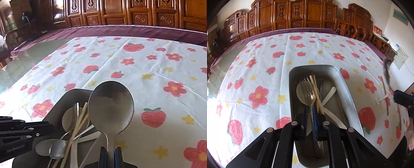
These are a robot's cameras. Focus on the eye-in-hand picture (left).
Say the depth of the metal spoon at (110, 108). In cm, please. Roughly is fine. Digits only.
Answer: 14
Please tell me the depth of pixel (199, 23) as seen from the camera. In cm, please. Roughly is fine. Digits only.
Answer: 94
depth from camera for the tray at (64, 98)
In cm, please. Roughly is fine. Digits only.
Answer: 31
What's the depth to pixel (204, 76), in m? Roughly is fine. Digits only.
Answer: 0.36
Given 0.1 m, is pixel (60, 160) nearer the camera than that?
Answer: no
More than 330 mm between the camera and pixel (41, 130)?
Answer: no
